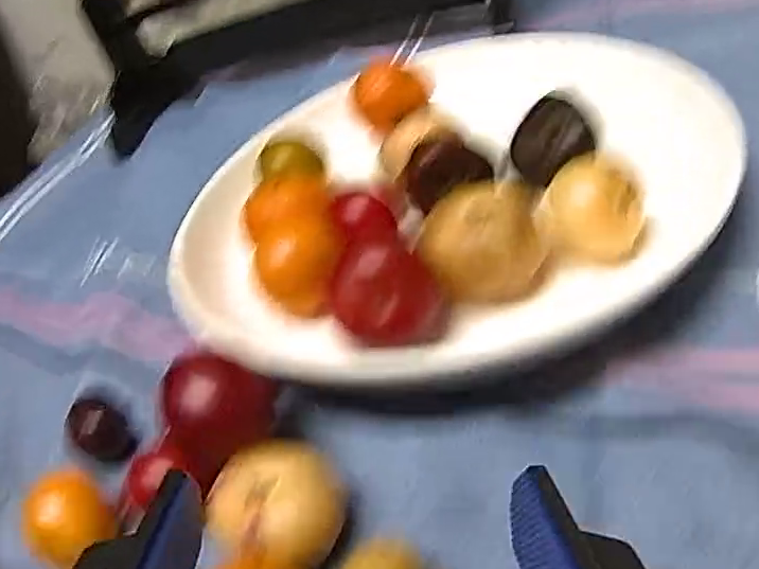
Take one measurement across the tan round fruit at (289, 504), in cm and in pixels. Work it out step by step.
Physical size ≈ 4.0 cm
Endpoints: (214, 486), (343, 517)
Apparent size = √((343 - 214)² + (517 - 486)²) = 133 px
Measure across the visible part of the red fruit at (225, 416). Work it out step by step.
Physical size ≈ 3.7 cm
Endpoints: (161, 385), (268, 437)
Apparent size = √((268 - 161)² + (437 - 385)²) = 119 px
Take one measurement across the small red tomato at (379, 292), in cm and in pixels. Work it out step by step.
Physical size ≈ 3.8 cm
Endpoints: (330, 292), (443, 292)
Apparent size = 443 - 330 = 113 px
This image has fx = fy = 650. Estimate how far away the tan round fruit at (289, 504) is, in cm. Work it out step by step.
Distance = focal length × physical size / apparent size = 650 × 4.0 / 133 = 19.5 cm
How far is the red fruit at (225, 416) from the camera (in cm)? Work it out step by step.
Distance = focal length × physical size / apparent size = 650 × 3.7 / 119 = 20.2 cm
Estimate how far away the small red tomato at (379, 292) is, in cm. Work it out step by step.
Distance = focal length × physical size / apparent size = 650 × 3.8 / 113 = 21.9 cm
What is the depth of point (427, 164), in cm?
24.6
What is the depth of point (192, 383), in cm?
19.4
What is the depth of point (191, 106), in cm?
54.7
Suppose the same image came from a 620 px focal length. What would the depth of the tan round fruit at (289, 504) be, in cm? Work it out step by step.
Distance = focal length × physical size / apparent size = 620 × 4.0 / 133 = 18.6 cm
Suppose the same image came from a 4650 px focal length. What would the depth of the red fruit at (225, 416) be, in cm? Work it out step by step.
Distance = focal length × physical size / apparent size = 4650 × 3.7 / 119 = 144.6 cm
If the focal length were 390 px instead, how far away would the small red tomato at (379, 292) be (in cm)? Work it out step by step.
Distance = focal length × physical size / apparent size = 390 × 3.8 / 113 = 13.1 cm
